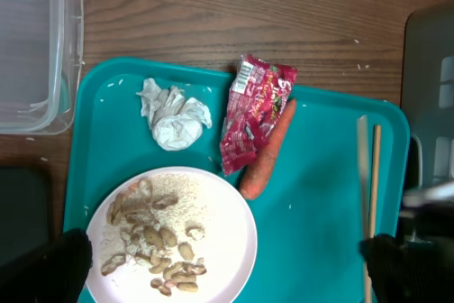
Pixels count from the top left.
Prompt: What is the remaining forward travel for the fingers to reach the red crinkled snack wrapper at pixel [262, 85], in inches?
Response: 9.5 in

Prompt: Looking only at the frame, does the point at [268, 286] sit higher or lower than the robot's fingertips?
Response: lower

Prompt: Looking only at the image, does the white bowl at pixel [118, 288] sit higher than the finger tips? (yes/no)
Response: no

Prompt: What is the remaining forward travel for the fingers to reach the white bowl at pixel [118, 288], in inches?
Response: 5.6 in

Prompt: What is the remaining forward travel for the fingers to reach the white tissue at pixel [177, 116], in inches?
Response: 8.2 in

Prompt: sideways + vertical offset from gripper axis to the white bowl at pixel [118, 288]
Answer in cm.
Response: 12.1 cm left, 21.1 cm down

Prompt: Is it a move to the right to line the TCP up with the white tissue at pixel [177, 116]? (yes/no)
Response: no

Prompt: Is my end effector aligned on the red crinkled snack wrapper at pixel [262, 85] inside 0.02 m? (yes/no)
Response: no

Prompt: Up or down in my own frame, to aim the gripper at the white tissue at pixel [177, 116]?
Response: down

